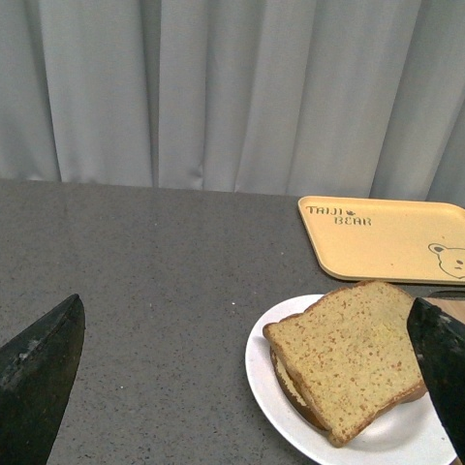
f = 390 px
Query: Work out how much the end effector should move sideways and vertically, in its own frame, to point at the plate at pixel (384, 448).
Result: right: 0.137 m, then down: 0.245 m
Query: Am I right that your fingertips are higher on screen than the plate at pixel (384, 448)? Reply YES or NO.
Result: YES
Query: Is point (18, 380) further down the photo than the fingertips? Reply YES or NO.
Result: YES
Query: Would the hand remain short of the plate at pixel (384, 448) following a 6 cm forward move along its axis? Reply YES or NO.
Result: YES
